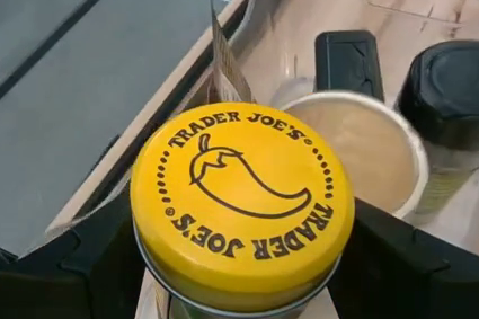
(1) how wide would u say the yellow lid at (241,198) is
[A] 4.5 cm [B] 8.1 cm
Solution: A
(2) Work out how far the black cap at (470,91) is from the camera's viewpoint.
[A] 54.6 cm [B] 27.5 cm [C] 108.2 cm [D] 13.9 cm
Solution: D
